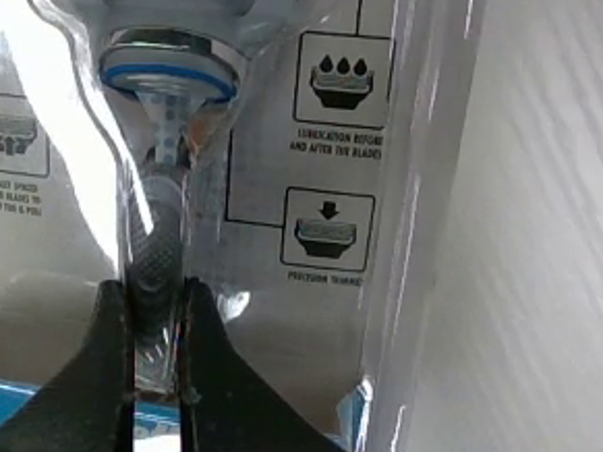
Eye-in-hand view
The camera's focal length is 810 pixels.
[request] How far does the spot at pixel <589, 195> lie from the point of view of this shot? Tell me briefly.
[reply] The camera is 227mm from the spot at pixel <589, 195>.
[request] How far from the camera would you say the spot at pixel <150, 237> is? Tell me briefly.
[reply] About 140mm from the camera.
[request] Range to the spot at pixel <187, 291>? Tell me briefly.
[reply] Looks like 137mm.
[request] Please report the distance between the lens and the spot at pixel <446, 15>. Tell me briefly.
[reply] About 219mm.
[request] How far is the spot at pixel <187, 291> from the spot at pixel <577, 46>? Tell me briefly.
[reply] I'd say 132mm.
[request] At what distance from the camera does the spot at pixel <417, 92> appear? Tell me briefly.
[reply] The depth is 226mm.
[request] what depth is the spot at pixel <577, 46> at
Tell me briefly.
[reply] I'd estimate 216mm.
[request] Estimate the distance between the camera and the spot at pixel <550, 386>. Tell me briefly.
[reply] It's roughly 244mm from the lens.
